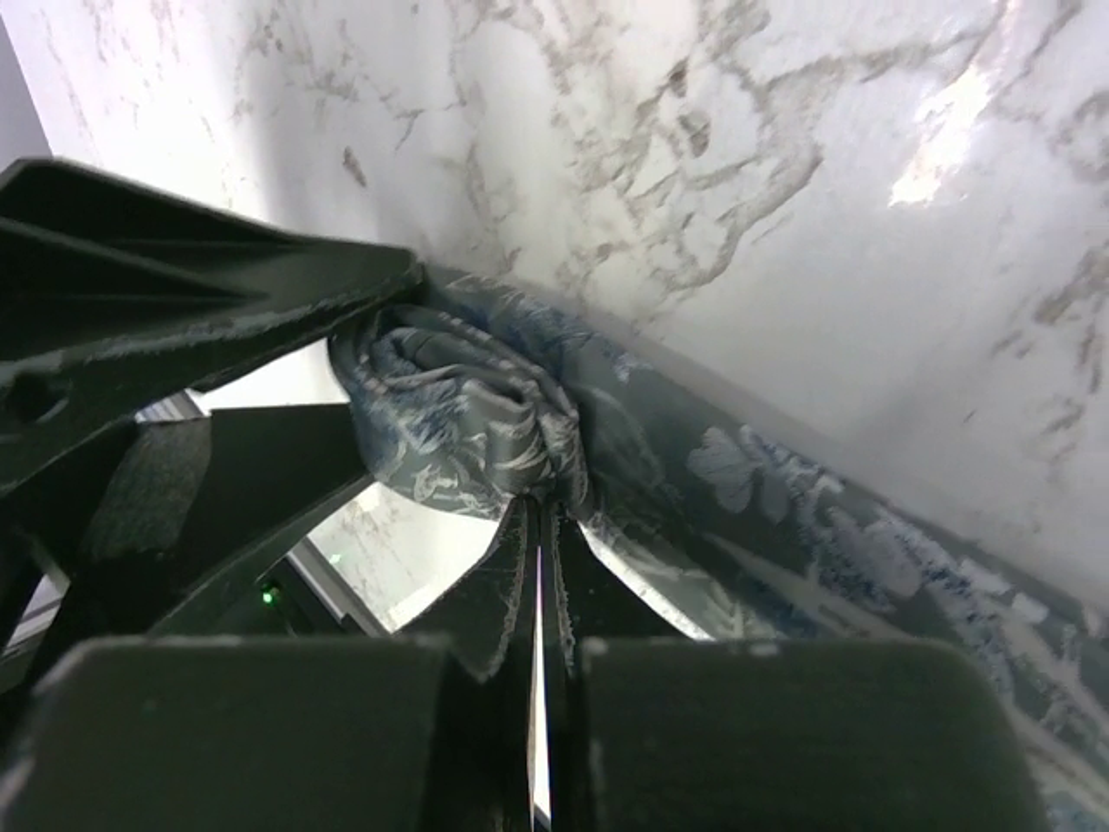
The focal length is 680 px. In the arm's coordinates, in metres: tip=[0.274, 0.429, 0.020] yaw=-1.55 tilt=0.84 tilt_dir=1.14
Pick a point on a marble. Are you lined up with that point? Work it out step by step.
Marble: pixel (834, 208)
Where the gripper would land if lowered straight down: (580, 487)
Gap right in the picture ≈ 0.048 m
Gap up in the picture ≈ 0.072 m
Picture right, in the arm's axes = (cos(yaw), sin(yaw)) = (cos(-1.55), sin(-1.55)) = (0.021, -1.000)
Picture up, in the arm's axes = (-sin(yaw), cos(yaw)) = (1.000, 0.021)
Move = gap right × picture right + gap up × picture up = 0.048 × (0.021, -1.000) + 0.072 × (1.000, 0.021) = (0.073, -0.046) m
Goal = tip + move = (0.274, 0.429) + (0.073, -0.046) = (0.347, 0.383) m
Distance to move = √(0.073² + (-0.046)²) = 0.086 m
Lined up (within 0.02 m)? 0.086 ≥ 0.02, so no
